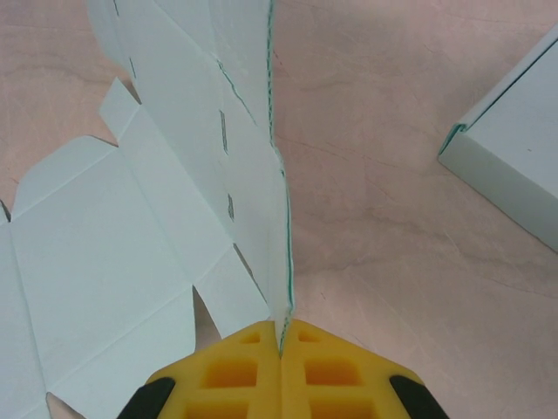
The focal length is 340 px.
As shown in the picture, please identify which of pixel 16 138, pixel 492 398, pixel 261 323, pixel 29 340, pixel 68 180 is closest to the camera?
pixel 261 323

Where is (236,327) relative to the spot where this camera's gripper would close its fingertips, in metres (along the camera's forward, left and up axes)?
(0.117, 0.025, -0.037)

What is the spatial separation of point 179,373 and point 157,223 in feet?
0.63

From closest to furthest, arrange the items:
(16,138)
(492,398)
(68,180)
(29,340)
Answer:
(492,398), (29,340), (68,180), (16,138)

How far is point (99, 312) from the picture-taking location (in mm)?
226

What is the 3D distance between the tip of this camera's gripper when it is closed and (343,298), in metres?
0.14

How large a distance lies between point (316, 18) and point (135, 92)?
0.546 feet

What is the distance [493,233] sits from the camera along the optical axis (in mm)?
220

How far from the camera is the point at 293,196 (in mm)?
244

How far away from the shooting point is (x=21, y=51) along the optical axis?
32.3 centimetres

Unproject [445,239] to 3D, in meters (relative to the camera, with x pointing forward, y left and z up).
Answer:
(0.223, -0.111, -0.019)

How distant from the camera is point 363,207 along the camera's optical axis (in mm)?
236

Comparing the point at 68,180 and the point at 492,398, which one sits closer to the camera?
the point at 492,398

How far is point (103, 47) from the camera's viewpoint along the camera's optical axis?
30.4 cm

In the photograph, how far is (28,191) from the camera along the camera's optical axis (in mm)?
272

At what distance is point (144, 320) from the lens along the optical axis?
22.0 centimetres

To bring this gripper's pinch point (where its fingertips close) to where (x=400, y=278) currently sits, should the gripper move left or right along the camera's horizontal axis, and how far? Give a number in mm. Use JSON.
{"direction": "right", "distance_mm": 79}

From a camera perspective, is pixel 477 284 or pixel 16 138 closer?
pixel 477 284

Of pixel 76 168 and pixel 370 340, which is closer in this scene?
pixel 370 340

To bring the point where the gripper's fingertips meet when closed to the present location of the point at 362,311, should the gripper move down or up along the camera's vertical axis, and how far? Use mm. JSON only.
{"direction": "down", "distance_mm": 28}

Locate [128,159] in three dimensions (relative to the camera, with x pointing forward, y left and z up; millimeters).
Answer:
(265, 114, 40)

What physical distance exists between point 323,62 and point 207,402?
0.27 meters

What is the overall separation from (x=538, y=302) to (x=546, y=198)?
6.5cm

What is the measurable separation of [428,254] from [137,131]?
0.23m

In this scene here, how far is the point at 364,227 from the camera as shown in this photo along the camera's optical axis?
232mm

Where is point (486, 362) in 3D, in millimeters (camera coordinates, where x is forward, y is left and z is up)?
(199, -124, -89)

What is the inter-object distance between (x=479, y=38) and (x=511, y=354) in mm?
230
